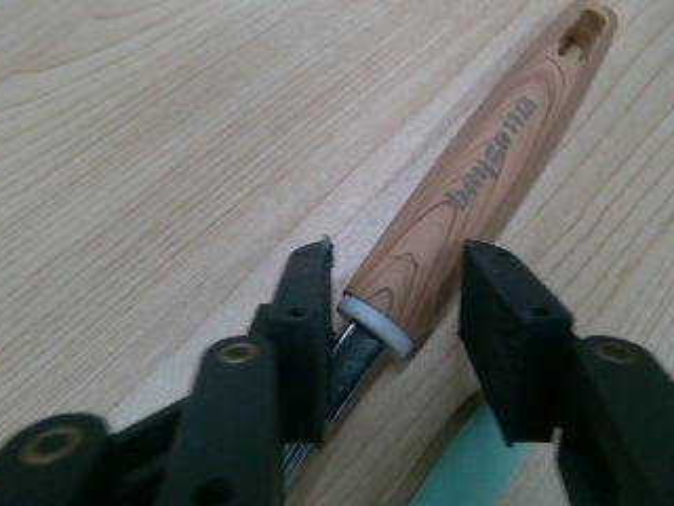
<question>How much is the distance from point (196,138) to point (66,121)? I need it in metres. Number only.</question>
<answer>0.043</answer>
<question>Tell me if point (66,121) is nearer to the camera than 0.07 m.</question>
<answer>No</answer>
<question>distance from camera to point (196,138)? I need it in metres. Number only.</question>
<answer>0.141</answer>
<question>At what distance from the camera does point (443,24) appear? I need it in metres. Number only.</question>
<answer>0.149</answer>
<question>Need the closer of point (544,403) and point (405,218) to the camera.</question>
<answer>point (544,403)</answer>
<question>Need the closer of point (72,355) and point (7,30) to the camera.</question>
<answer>point (72,355)</answer>
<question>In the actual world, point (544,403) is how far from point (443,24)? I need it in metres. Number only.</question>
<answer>0.125</answer>
